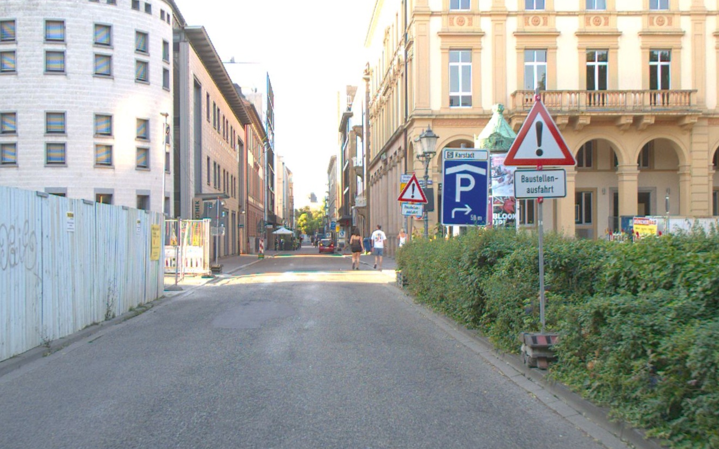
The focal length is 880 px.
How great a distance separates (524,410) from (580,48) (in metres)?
40.1

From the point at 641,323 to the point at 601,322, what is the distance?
96 centimetres

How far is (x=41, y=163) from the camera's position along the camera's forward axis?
35.8m

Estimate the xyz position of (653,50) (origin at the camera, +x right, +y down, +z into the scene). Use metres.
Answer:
(15.18, -8.55, 46.13)

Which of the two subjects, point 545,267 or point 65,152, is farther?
point 65,152

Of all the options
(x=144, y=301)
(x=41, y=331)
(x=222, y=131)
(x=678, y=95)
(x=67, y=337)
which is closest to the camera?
(x=41, y=331)

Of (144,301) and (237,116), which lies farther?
(237,116)

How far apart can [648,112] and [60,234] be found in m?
37.3

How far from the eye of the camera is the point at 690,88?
151 ft

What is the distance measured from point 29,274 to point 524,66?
37769 millimetres

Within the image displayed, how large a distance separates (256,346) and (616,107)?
35.9 metres

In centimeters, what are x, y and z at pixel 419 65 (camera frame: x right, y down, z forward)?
(307, -777, 4527)

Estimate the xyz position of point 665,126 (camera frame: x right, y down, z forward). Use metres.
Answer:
(15.70, -4.79, 45.88)

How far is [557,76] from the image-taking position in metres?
45.6

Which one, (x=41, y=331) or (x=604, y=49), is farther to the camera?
(x=604, y=49)

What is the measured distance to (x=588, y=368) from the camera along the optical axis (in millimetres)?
8803

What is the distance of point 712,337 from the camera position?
5831 mm

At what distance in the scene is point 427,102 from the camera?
45.2 m

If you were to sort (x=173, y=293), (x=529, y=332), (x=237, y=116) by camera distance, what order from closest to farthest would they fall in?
1. (x=529, y=332)
2. (x=173, y=293)
3. (x=237, y=116)

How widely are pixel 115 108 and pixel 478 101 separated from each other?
60.4 ft

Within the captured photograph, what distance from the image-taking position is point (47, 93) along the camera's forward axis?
35.9 meters

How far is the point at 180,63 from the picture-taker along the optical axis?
4436 centimetres

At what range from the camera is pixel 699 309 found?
7.49 meters
